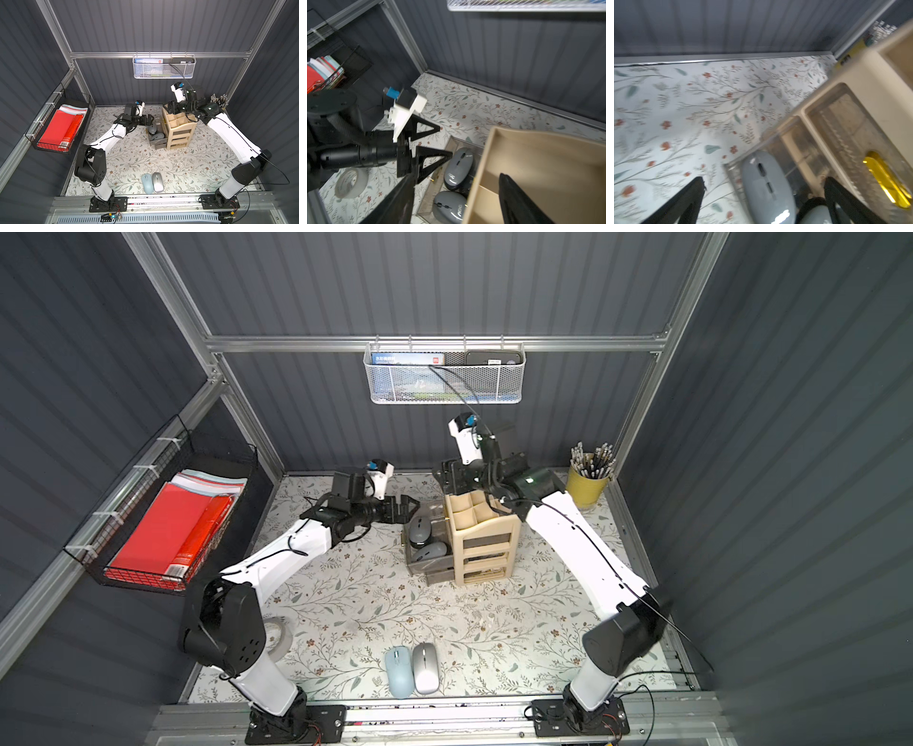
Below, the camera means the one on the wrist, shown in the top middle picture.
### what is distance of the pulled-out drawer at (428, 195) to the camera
Approximately 31.2 cm.

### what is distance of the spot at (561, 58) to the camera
Approximately 34.9 cm.

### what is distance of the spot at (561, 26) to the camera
Approximately 29.9 cm.

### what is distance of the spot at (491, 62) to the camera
Approximately 50.2 cm.

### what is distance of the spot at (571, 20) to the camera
Approximately 28.1 cm.

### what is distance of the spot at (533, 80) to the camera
Approximately 45.3 cm.

